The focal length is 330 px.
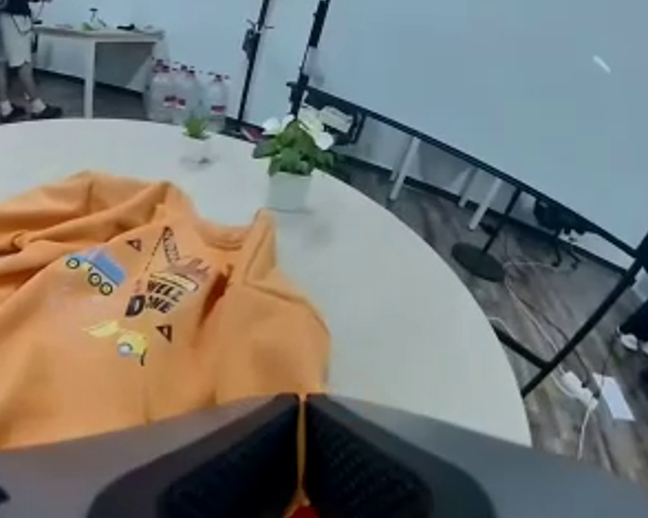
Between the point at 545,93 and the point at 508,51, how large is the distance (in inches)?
5.85

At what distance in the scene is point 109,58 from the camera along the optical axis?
2.920 metres

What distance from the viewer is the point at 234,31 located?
102.58 inches

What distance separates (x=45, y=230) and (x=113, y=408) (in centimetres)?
20.5

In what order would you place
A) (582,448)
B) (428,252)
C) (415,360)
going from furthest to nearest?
(582,448) > (428,252) > (415,360)

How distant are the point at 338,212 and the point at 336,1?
88.2cm

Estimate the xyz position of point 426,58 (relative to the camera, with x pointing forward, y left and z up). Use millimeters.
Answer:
(863, -309, 586)

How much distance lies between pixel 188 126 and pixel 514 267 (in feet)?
8.323

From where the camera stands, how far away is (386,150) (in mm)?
3046

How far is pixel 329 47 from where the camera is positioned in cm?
103.0

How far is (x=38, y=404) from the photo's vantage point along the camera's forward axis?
6.64 inches

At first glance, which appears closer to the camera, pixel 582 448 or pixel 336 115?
pixel 582 448

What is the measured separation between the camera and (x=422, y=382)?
12.73 inches

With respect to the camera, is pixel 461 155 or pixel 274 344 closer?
pixel 274 344

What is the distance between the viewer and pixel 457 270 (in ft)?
6.905

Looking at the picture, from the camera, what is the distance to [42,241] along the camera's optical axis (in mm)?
263

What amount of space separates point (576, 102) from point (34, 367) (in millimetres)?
1080

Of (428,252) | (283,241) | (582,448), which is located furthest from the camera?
(582,448)

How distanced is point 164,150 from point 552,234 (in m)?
3.534

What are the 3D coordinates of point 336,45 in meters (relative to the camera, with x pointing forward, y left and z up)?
(1.014, -0.049, 0.735)

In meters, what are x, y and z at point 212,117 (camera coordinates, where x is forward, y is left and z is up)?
(2.894, 1.058, 1.344)

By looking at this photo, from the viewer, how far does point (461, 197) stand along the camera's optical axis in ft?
10.277

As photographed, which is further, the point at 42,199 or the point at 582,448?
the point at 582,448
